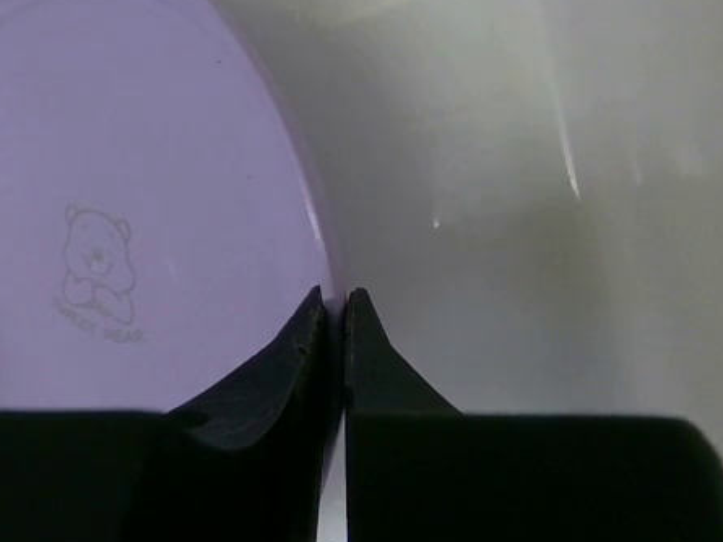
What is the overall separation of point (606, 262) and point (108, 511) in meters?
0.154

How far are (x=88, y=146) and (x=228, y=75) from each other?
5.4 cm

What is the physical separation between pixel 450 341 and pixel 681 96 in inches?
3.45

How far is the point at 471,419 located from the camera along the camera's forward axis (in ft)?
0.114

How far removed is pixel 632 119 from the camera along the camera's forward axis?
6.18 inches

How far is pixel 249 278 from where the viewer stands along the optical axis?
16.8 cm

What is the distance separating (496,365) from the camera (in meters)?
0.179

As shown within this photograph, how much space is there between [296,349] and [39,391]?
15.2cm

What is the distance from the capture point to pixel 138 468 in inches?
1.31

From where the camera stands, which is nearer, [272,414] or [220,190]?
[272,414]

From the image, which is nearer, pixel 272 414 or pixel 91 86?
pixel 272 414

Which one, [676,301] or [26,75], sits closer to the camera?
[676,301]

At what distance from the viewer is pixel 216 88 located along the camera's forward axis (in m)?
0.158

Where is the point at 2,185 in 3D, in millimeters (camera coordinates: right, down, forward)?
(-114, -27, 199)

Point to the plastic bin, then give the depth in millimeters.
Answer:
[611, 78], 157 millimeters

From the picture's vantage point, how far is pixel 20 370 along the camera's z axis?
0.717 feet

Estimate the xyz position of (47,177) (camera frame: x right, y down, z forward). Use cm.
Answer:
(-9.5, -2.8, 19.1)

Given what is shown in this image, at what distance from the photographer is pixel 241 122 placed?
15.7 cm

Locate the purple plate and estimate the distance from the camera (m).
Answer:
(59, 195), 0.191 m
